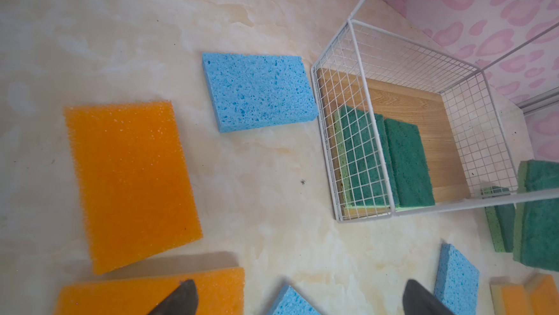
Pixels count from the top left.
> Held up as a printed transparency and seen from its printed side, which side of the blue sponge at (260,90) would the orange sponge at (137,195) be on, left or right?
left
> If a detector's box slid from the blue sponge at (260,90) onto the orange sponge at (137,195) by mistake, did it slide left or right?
left
